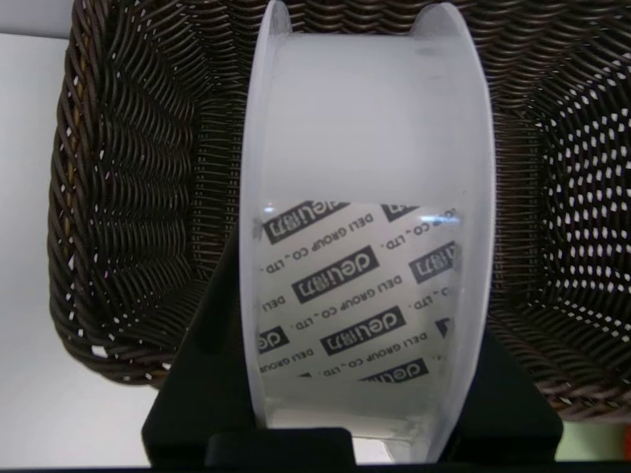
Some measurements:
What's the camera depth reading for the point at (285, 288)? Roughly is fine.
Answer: 3 inches
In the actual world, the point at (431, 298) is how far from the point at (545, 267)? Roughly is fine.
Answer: 10 inches
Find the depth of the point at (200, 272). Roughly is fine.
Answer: 10 inches
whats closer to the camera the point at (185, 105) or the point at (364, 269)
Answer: The point at (364, 269)
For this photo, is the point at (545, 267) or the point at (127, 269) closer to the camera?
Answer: The point at (127, 269)
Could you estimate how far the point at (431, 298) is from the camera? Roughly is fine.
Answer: 3 inches
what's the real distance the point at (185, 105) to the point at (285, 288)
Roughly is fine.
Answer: 9 inches
